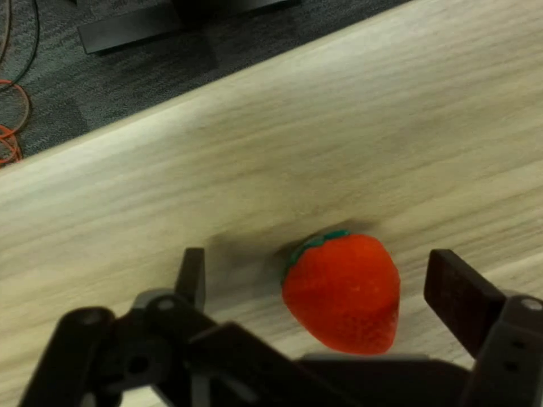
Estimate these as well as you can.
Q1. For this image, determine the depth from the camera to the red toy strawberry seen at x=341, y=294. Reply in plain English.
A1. 0.150 m.

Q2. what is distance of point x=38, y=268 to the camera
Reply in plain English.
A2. Close to 0.177 m.

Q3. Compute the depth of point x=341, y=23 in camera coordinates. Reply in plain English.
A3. Roughly 1.172 m from the viewpoint.

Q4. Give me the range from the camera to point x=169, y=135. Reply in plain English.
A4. About 0.170 m.

